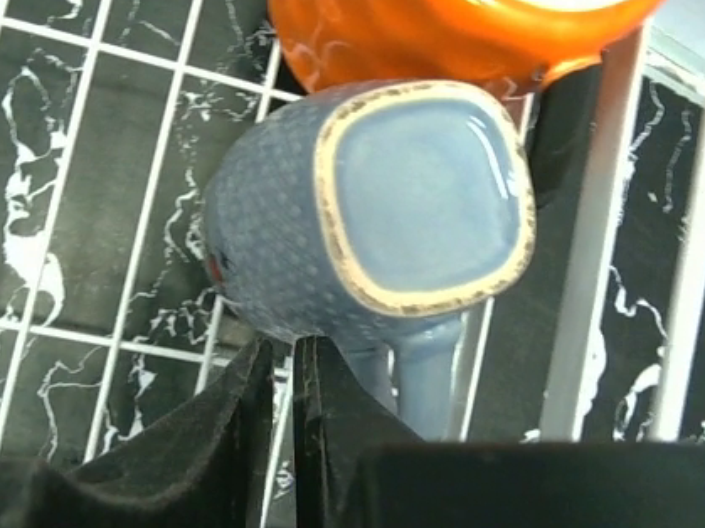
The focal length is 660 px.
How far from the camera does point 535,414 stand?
278mm

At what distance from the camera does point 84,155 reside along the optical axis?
230 millimetres

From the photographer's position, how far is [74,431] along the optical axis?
0.225 meters

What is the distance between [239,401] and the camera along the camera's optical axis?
0.340 ft

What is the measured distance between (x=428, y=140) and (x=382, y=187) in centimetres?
1.2

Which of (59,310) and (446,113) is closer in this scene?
(446,113)

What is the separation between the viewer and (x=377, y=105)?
124 mm

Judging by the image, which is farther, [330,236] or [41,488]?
[330,236]

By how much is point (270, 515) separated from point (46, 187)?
0.143m

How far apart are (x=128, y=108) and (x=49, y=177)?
37mm

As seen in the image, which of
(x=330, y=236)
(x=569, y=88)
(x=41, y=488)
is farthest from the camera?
(x=569, y=88)

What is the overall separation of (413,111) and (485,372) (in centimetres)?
17.1

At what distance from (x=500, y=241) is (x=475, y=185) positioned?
0.44 inches

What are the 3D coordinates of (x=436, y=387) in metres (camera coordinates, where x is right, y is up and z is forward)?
(0.018, -0.026, 0.140)

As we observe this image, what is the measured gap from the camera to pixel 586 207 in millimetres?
173

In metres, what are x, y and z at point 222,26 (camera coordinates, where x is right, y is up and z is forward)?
(-0.049, 0.089, 0.246)

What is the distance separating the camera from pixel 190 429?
88 mm

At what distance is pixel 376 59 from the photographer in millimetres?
162

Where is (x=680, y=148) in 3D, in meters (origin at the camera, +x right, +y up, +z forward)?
(0.148, 0.052, 0.305)

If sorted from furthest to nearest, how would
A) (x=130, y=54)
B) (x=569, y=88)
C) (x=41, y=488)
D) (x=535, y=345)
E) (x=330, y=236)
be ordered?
(x=535, y=345) → (x=130, y=54) → (x=569, y=88) → (x=330, y=236) → (x=41, y=488)

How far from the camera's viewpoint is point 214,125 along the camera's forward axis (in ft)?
0.799

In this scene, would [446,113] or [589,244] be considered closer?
[446,113]

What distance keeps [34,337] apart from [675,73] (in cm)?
29.8
